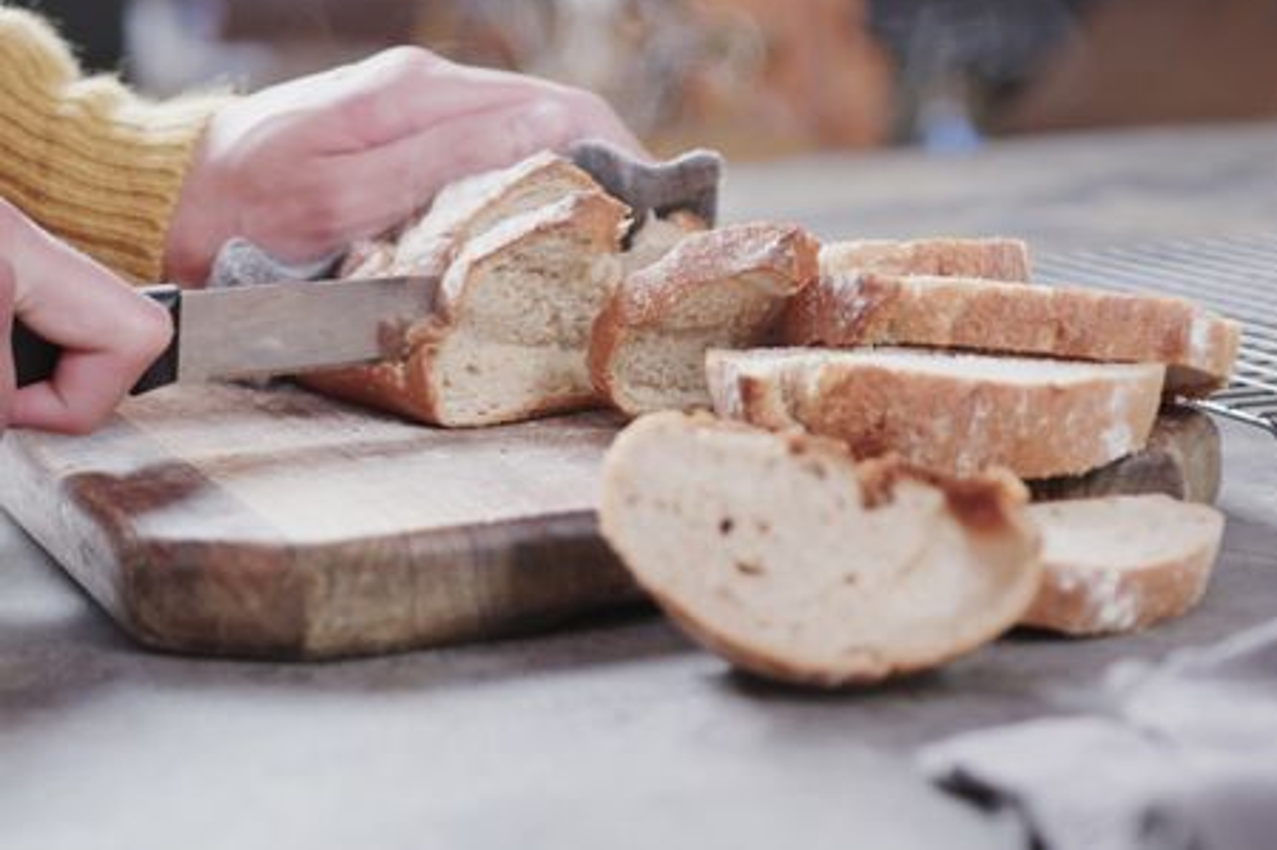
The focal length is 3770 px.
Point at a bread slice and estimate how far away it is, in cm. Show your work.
Location: (1016, 325)
Edge pixels: (794, 302), (1238, 342)
Span in the image = sqrt((1238 - 794)**2 + (342 - 302)**2) = 446 px
Physical span ~ 11.5 cm
Distance from the camera = focal length * physical span / span in the image = 3770 * 11.5 / 446 = 97.2 cm
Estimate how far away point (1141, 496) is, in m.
0.935
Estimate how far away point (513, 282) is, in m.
1.038
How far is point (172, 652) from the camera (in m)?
0.885
